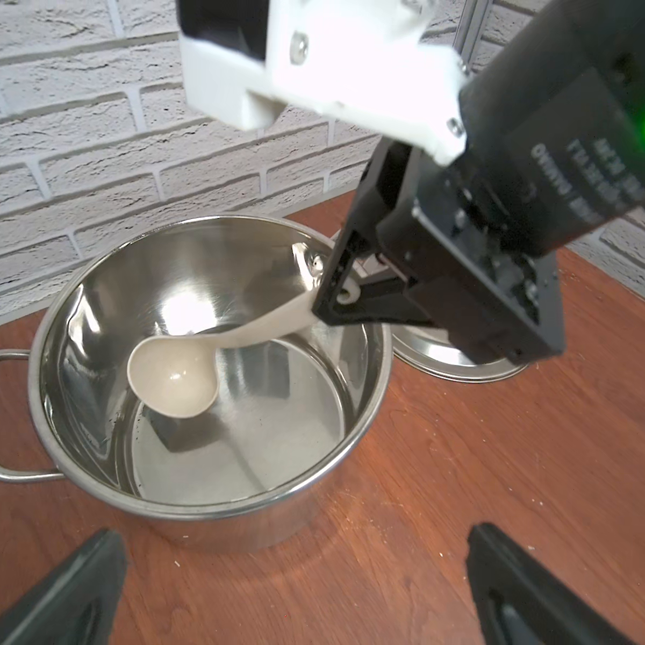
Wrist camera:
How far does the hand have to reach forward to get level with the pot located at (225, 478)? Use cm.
~20.0 centimeters
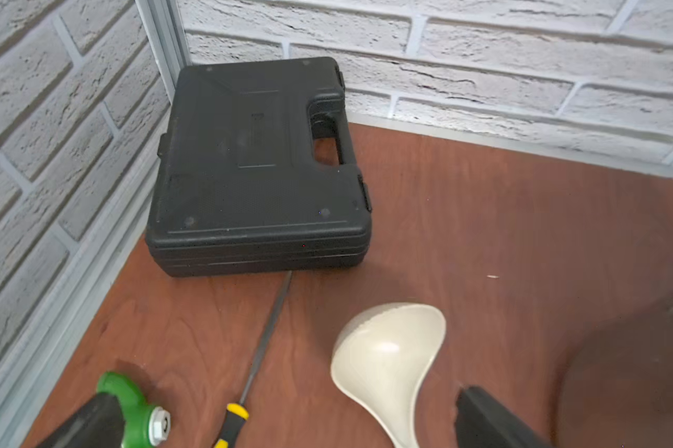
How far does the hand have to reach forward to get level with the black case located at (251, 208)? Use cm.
~19.6 centimeters
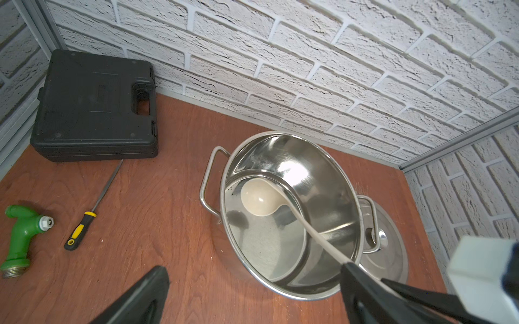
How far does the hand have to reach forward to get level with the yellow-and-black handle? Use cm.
~15.9 centimeters
